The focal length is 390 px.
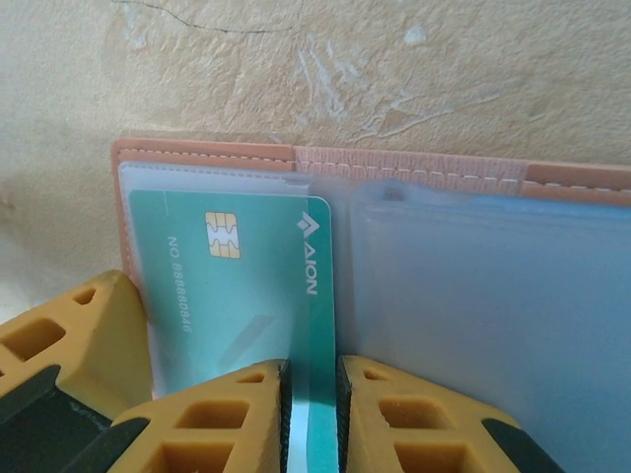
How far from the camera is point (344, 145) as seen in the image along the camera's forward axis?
3.11 inches

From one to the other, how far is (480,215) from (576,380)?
0.035m

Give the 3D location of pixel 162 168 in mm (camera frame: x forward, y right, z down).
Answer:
(99, -39, -17)

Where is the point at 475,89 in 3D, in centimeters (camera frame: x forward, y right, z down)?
(6.5, 2.8, -2.5)

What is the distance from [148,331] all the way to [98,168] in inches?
2.03

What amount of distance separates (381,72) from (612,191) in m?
0.043

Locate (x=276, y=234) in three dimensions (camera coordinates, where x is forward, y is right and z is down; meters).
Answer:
(0.086, -0.008, 0.000)

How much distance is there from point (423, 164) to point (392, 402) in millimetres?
44

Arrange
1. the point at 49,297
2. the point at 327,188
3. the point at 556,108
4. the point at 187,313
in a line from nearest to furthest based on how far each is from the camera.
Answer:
the point at 556,108
the point at 327,188
the point at 187,313
the point at 49,297

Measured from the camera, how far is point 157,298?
10.7 cm

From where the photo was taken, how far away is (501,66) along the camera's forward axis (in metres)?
0.063

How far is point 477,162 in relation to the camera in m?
0.068

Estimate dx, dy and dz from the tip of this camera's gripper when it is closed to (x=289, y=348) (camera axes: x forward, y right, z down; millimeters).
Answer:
(0, -6, -6)

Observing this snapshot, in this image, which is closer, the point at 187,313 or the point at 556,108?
the point at 556,108

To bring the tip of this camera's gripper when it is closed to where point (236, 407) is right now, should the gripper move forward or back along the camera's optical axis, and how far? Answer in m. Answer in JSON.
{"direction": "back", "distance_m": 0.022}

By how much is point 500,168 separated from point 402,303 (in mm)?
33

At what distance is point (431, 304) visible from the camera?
3.14 inches

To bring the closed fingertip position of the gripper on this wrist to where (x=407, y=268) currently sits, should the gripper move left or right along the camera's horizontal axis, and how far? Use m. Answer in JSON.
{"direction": "right", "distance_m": 0.019}

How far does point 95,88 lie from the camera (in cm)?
10.8

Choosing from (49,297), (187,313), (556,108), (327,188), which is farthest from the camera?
(49,297)

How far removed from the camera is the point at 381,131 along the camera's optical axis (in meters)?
0.075

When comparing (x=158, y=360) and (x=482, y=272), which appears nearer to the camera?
(x=482, y=272)

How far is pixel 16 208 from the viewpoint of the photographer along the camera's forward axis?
0.147 meters

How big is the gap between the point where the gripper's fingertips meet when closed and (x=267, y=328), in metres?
0.016

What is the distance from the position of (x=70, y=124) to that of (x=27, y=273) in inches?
3.02

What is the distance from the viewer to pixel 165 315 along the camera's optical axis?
108 millimetres
